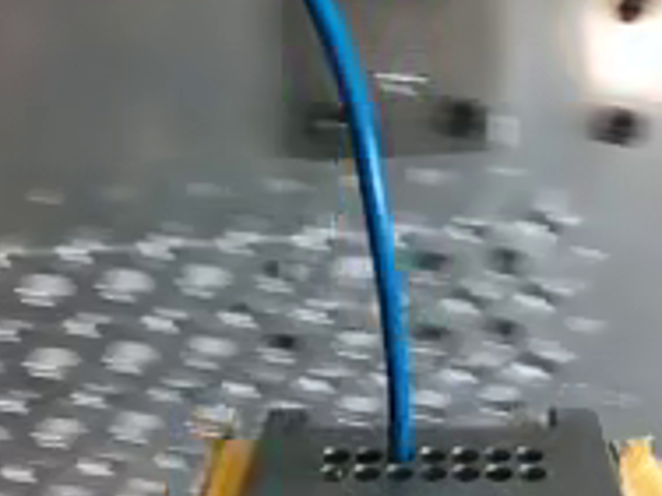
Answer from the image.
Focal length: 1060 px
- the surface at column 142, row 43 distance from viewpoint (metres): 0.267
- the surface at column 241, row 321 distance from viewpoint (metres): 0.284
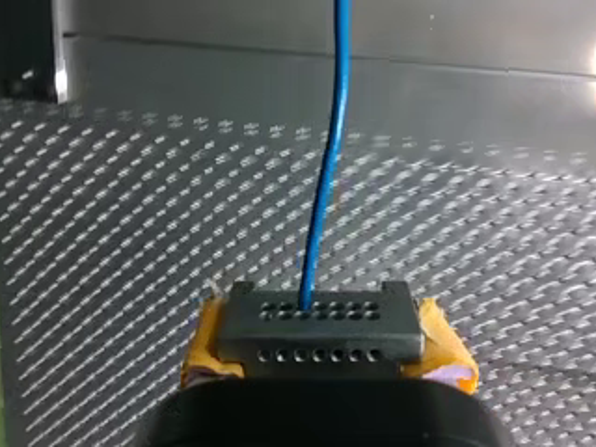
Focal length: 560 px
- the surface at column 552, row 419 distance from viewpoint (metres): 0.474
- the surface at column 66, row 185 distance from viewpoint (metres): 0.470
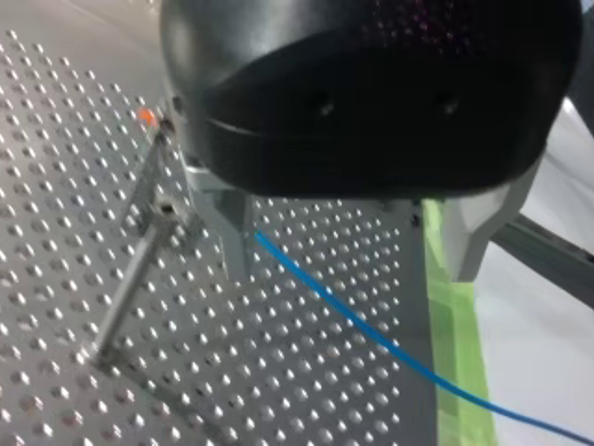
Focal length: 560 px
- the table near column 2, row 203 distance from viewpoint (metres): 0.337
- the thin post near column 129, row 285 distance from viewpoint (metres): 0.263
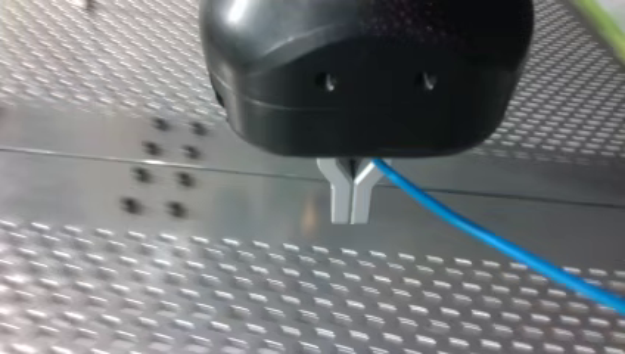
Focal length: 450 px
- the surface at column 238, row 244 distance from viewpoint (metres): 0.299
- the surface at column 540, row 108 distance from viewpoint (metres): 0.469
